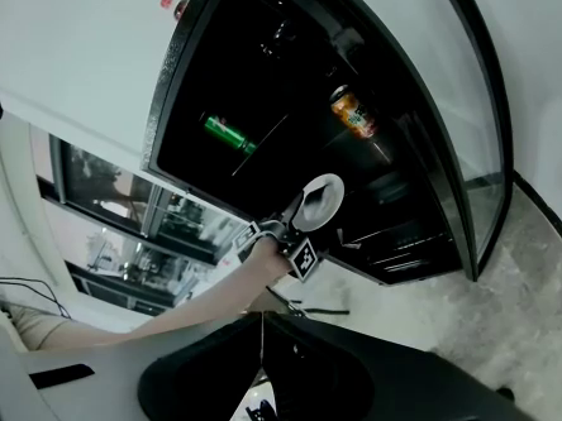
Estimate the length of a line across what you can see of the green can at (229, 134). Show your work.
Physical span ≈ 12.2 cm
Opposite edges: (207, 119), (253, 151)
Span in the image = √((253 − 207)² + (151 − 119)²) = 56 px
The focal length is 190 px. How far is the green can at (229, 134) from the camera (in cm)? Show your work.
Depth = focal length × physical span / span in the image = 190 × 12.2 / 56 = 41.4 cm
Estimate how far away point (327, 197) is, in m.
0.397
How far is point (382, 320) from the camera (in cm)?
70.0
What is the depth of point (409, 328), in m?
0.590
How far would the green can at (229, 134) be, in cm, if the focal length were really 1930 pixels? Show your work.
Depth = focal length × physical span / span in the image = 1930 × 12.2 / 56 = 420.5 cm
